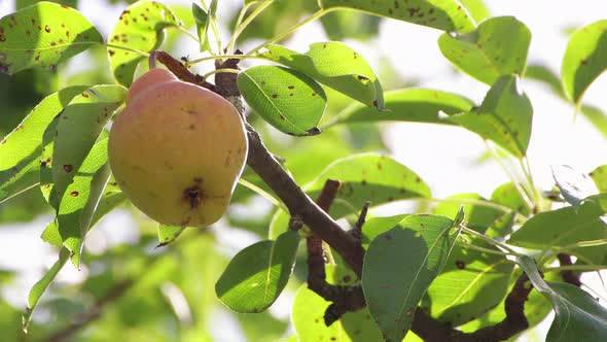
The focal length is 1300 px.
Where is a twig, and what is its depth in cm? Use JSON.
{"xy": [318, 268], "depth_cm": 66.0}
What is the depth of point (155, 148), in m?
0.539
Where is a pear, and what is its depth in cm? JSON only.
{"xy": [178, 150], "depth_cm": 53.9}
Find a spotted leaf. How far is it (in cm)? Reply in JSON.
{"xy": [284, 98], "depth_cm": 61.5}
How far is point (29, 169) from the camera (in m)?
0.625
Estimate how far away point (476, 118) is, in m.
0.735
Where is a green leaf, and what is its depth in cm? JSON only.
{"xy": [360, 186], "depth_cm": 75.6}
